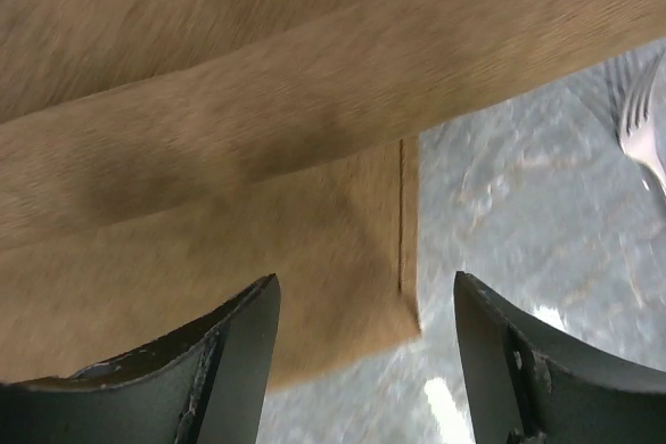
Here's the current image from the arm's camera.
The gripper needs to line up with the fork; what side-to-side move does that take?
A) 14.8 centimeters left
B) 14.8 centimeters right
B
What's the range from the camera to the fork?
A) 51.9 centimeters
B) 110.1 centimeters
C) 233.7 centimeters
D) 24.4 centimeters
D
